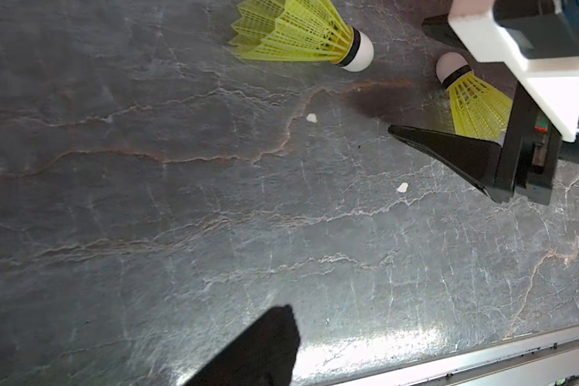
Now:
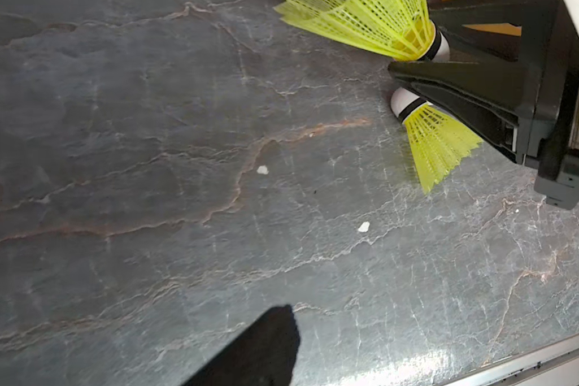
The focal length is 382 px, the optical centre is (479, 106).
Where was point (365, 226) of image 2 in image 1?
[403, 187]
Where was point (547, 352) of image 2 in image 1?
[564, 335]
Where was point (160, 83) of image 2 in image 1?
[220, 19]
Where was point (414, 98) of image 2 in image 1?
[460, 64]
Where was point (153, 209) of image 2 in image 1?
[208, 142]
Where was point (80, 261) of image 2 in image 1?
[138, 184]
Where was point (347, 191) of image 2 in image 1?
[388, 150]
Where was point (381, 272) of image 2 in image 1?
[415, 234]
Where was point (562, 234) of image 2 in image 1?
out of view
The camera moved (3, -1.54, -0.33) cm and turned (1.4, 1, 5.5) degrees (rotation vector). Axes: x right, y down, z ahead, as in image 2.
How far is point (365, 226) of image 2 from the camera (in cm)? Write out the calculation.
Match in image 1: (403, 187)
Lens distortion: small, but non-square pixels can throw off triangulation
Estimated depth ~ 28.6 cm
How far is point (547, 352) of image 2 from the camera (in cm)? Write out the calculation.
Match in image 1: (564, 335)
Lens distortion: small, but non-square pixels can throw off triangulation
Estimated depth ~ 36.6 cm
